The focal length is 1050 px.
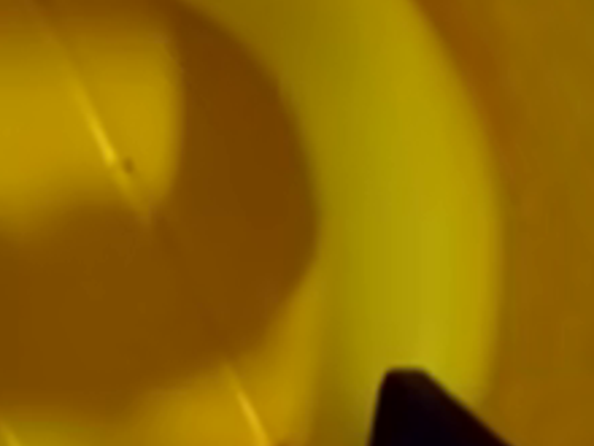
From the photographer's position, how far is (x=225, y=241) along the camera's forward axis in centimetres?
25.9

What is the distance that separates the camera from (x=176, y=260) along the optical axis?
0.259 metres

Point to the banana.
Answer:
(363, 160)

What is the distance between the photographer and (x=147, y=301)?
26.0 centimetres

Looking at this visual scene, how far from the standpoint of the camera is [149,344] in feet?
0.862
